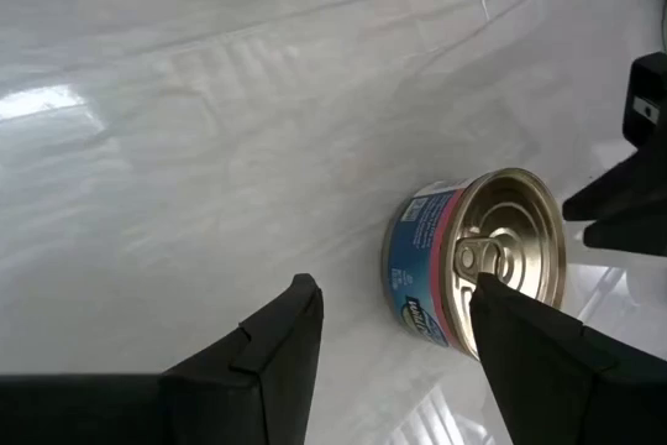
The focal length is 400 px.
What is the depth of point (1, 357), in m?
0.11
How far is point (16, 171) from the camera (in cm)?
10.8
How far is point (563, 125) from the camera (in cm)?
28.4
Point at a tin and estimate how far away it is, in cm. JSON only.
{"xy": [479, 224], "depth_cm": 16.3}
